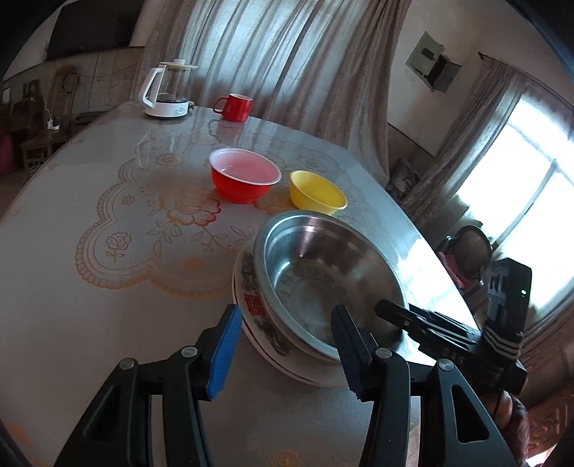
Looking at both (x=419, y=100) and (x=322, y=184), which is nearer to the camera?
(x=322, y=184)

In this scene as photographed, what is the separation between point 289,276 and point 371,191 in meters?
0.532

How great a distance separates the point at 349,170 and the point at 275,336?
0.675 meters

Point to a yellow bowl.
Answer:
(315,194)

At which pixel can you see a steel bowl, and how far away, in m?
[323, 266], 0.262 m

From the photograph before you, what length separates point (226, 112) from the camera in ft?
1.931

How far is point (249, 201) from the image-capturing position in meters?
0.330

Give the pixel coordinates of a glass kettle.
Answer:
(166, 90)

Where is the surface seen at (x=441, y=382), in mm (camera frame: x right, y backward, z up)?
(56, -53, -47)

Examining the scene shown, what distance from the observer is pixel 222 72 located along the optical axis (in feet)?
4.070

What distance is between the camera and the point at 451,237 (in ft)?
5.203

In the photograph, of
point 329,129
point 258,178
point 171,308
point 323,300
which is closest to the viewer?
point 171,308

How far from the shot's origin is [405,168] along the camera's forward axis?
2.316 metres

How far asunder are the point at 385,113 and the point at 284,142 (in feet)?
5.184

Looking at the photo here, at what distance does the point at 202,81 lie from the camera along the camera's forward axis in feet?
4.099

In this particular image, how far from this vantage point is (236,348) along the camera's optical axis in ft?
0.608

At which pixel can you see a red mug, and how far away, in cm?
(235,106), 57.3 cm

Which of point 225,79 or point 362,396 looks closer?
point 362,396

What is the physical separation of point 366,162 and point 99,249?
6.828 ft

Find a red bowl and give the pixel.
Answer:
(243, 176)

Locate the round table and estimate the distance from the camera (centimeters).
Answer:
(107,287), 16.2 centimeters

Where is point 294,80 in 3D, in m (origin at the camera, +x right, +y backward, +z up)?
(0.079, -1.414, 1.390)

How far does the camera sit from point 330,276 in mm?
259
